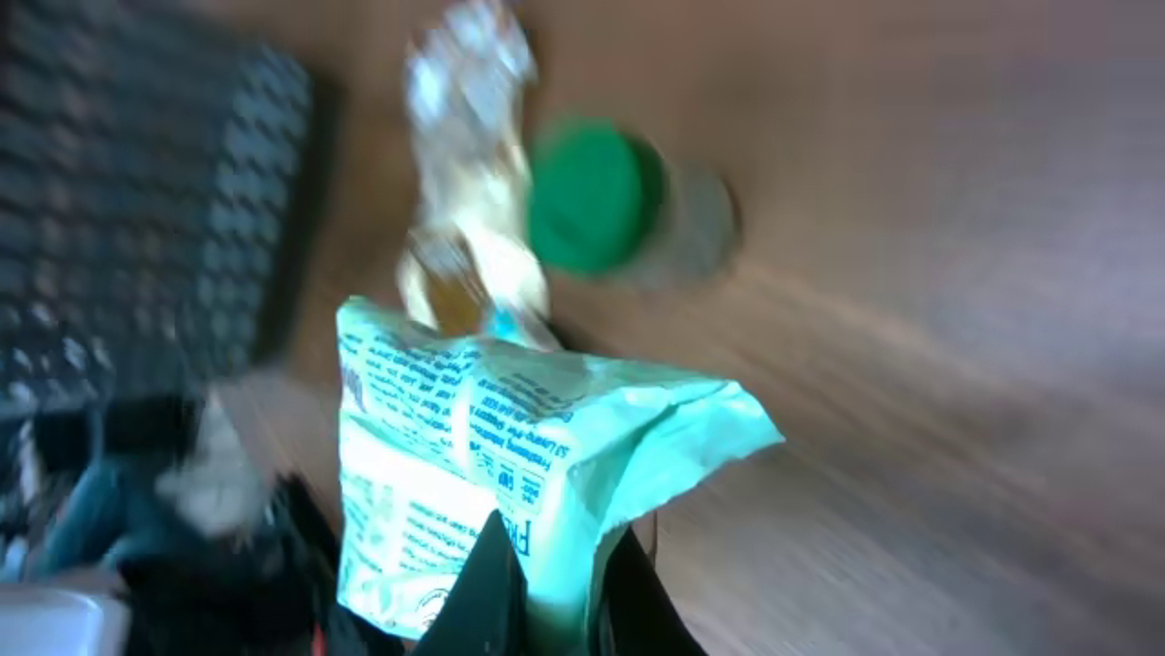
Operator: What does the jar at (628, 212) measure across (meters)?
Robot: Approx. 0.057 meters.
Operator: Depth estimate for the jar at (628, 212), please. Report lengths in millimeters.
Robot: Approx. 222 millimeters.
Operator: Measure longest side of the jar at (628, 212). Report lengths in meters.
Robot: Approx. 0.093 meters.
